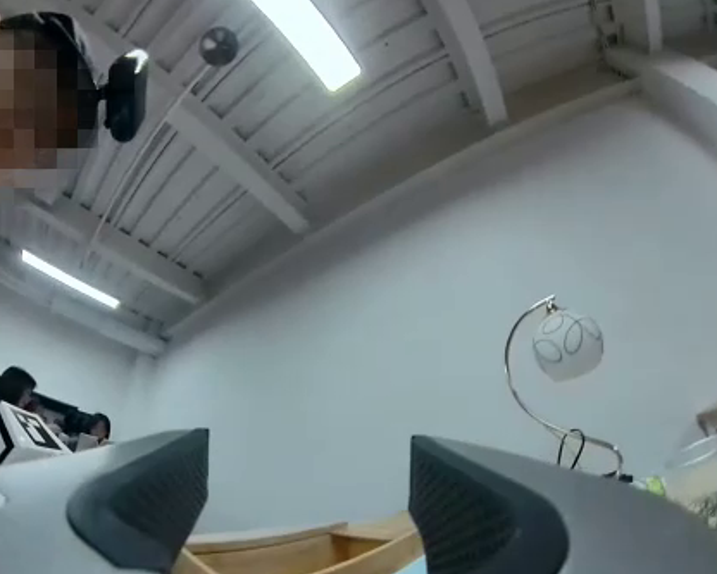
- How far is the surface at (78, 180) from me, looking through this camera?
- Maybe 153 centimeters.
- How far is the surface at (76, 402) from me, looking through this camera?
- Maybe 197 centimeters.
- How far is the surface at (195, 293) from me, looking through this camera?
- Maybe 268 centimeters.
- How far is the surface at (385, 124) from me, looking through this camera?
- Maybe 191 centimeters.
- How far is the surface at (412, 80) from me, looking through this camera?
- Maybe 166 centimeters.
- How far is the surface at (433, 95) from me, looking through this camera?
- Maybe 177 centimeters.
